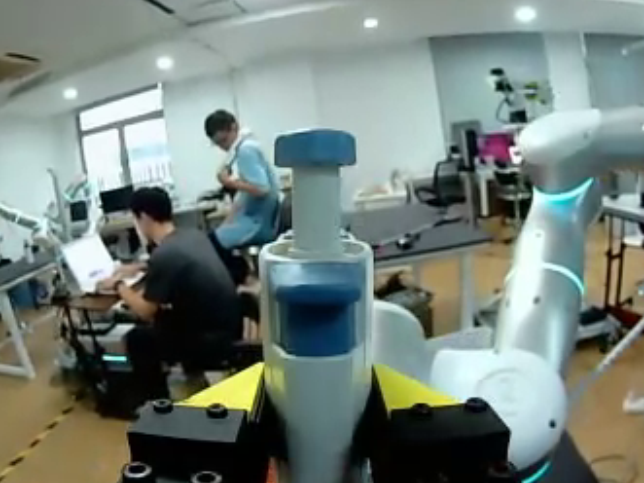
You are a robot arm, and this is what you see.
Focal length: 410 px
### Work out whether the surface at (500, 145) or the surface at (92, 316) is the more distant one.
The surface at (500, 145).

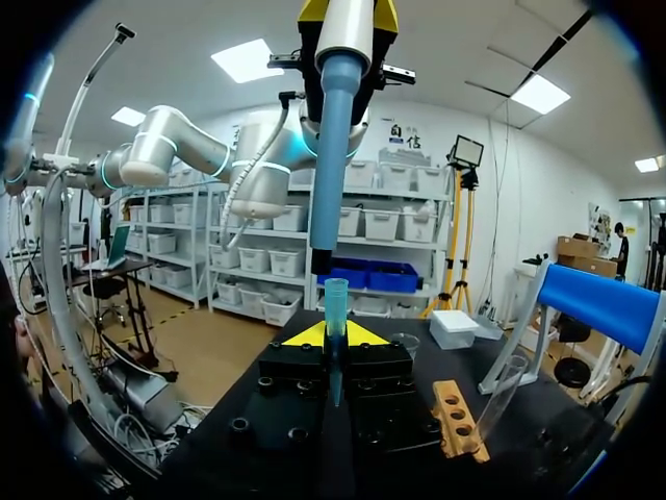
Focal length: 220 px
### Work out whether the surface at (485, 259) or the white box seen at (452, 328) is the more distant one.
The surface at (485, 259).

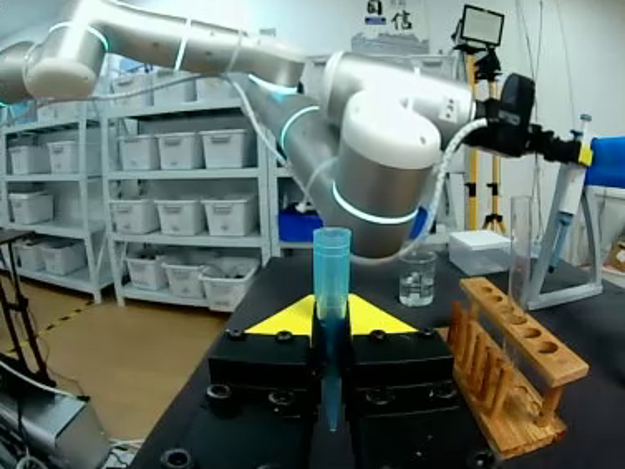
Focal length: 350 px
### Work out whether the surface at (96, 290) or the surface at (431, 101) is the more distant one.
The surface at (96, 290).

